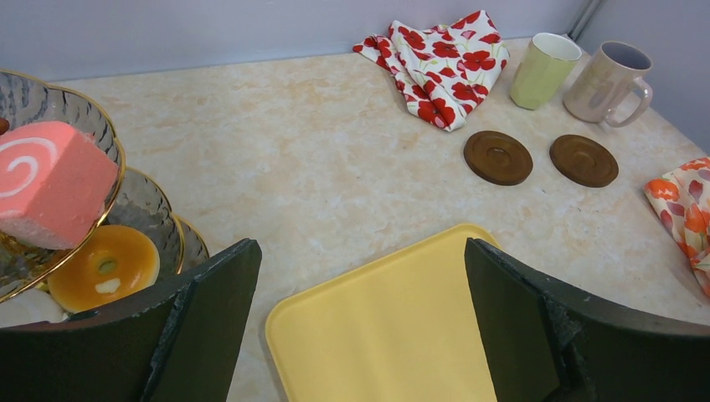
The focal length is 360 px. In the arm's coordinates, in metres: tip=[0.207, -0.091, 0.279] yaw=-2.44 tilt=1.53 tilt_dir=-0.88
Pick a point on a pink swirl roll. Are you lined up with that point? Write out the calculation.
Pink swirl roll: pixel (58, 172)
Going straight down, the gripper lands at: (331, 383)
Offset right in the image ≈ -0.145 m
Offset up in the image ≈ 0.040 m
Image right, in the arm's axes = (cos(yaw), sin(yaw)) = (cos(-2.44), sin(-2.44)) = (-0.764, -0.645)
Image up, in the arm's axes = (-sin(yaw), cos(yaw)) = (0.645, -0.764)
Move = offset right * image right + offset up * image up = -0.145 * (-0.764, -0.645) + 0.040 * (0.645, -0.764) = (0.137, 0.063) m
Target = tip + move = (0.207, -0.091) + (0.137, 0.063) = (0.344, -0.028) m
Distance to move = sqrt(0.137^2 + 0.063^2) = 0.151 m
Lined up (within 0.02 m)? 0.151 >= 0.02, so no
